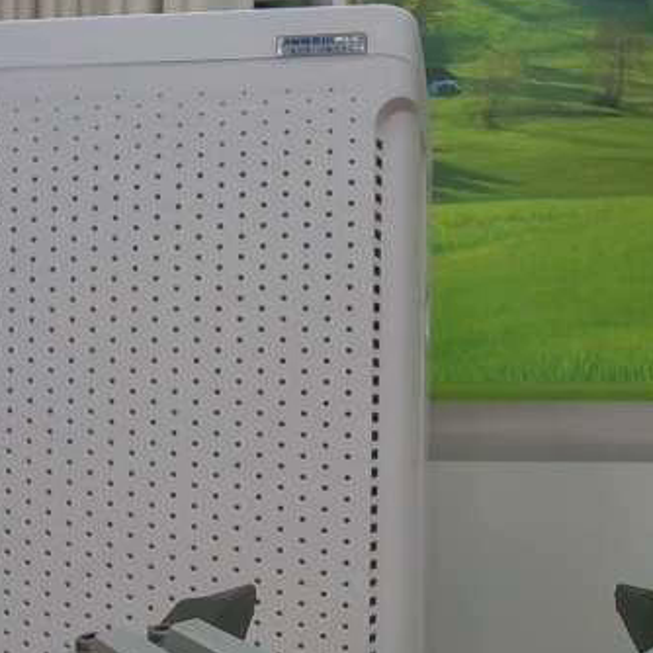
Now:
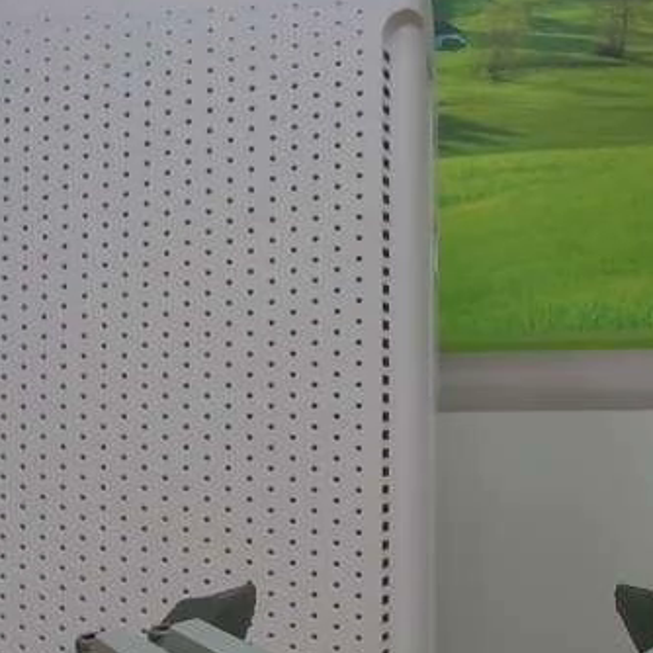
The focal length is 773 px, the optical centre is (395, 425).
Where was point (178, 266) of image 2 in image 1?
[166, 354]
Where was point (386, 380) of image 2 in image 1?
[374, 474]
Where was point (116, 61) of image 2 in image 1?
[105, 142]
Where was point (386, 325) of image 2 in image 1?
[375, 418]
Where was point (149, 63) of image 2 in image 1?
[139, 145]
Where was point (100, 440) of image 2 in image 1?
[86, 528]
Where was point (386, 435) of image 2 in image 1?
[374, 529]
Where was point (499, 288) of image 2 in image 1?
[492, 337]
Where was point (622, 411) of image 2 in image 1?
[613, 463]
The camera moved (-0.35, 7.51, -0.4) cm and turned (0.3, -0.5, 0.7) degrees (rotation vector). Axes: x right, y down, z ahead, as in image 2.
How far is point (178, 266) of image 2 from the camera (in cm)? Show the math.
In image 1: (166, 354)
Lens distortion: small
Without the rotation = (166, 354) rotated by (-0.3, 0.5, -0.7) degrees = (173, 361)
Parallax in y = 361 − 266 = 95 px
Pixels from centre = 361 − 425 = -64 px
Depth = (focal length × move down − pixels from centre × move ahead) / parallax = (773 × 7.51 − (-64) × (-0.4)) / 95 = (5805.23 − 25.6) / 95 = 5779.63 / 95 = 60.8 cm
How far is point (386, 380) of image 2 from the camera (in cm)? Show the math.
In image 1: (374, 474)
Lens distortion: small
Without the rotation = (374, 474) rotated by (-0.3, 0.5, -0.7) degrees = (381, 478)
Parallax in y = 478 − 380 = 98 px
Pixels from centre = 478 − 425 = 53 px
Depth = (focal length × move down − pixels from centre × move ahead) / parallax = (773 × 7.51 − 53 × (-0.4)) / 98 = (5805.23 − (-21.2)) / 98 = 5826.43 / 98 = 59.5 cm
